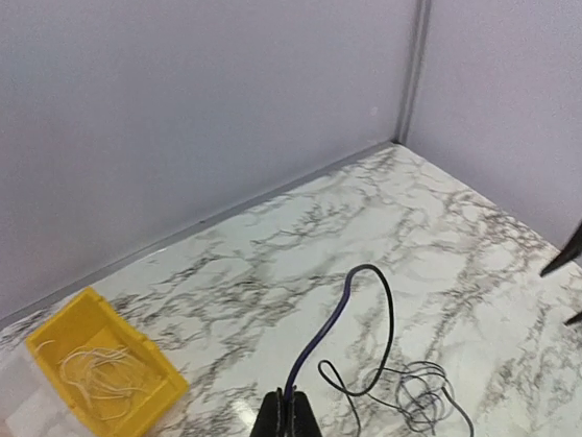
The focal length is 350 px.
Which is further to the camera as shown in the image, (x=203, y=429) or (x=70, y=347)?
(x=70, y=347)

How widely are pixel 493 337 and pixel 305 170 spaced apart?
0.477 metres

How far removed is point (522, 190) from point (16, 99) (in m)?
0.898

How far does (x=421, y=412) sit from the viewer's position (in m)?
0.364

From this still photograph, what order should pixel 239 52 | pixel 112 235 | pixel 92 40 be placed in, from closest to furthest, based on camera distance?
pixel 92 40 → pixel 239 52 → pixel 112 235

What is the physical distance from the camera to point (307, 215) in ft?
2.050

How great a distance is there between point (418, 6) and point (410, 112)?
0.868 feet

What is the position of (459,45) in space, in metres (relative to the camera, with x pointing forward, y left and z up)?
(0.632, -0.360, 0.369)

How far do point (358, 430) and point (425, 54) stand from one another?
0.753 m

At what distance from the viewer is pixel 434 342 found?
437 mm

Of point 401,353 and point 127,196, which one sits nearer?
point 401,353

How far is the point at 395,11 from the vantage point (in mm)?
621

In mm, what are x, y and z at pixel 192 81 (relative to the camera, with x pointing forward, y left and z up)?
(465, 140, 196)

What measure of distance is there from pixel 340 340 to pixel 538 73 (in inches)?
23.73

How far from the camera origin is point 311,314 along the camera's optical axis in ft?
1.556

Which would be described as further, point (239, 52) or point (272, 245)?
point (272, 245)

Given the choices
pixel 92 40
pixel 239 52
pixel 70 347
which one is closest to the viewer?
pixel 92 40

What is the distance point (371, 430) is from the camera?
13.81 inches

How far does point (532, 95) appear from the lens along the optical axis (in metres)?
0.550

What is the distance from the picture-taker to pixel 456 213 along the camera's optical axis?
2.087 ft

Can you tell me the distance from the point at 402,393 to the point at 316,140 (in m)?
0.490

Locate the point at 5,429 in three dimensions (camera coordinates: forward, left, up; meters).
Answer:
(0.295, 0.371, -0.274)

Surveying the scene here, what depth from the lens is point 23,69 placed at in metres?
0.306
